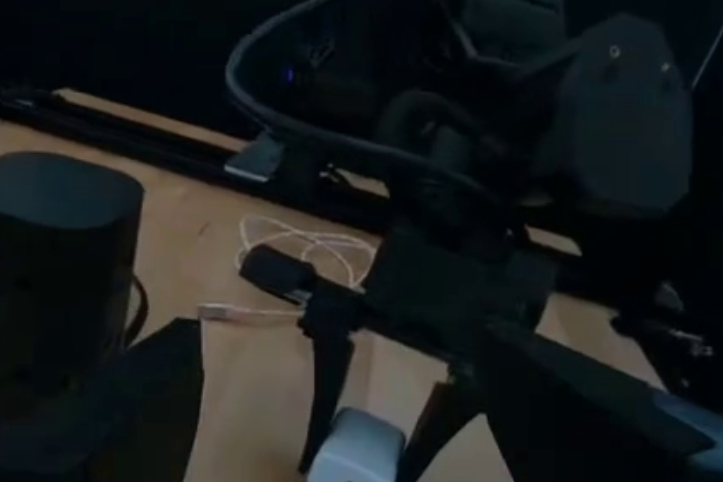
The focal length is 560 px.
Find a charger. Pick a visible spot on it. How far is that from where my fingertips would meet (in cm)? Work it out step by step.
Where the fingertips would meet: at (335, 339), depth ≈ 11.0 cm
Charger: at (354, 467), depth ≈ 26.8 cm
Forward = object depth − fingertip depth = 26.8 − 11.0 = 15.8 cm
Right of the fingertips ≈ 2.4 cm
Down from the fingertips ≈ 9.0 cm
Total distance = √(forward² + right² + down²) = √(15.8² + 2.4² + 9.0²) = 18.3 cm
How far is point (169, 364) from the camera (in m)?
0.083
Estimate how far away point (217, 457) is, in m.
0.301
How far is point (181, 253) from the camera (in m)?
0.479
